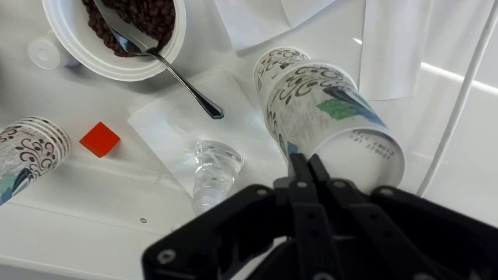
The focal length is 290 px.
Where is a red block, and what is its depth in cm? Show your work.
Location: (101, 139)
Endpoints: (90, 150), (110, 129)
Apparent span = sqrt((110 - 90)**2 + (150 - 129)**2) = 29 px
Actual span ~ 4.3 cm
Depth = focal length * actual span / apparent span = 290 * 4.3 / 29 = 43.0 cm
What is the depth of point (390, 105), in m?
0.422
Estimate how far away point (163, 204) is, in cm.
53.3
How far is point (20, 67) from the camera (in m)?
0.404
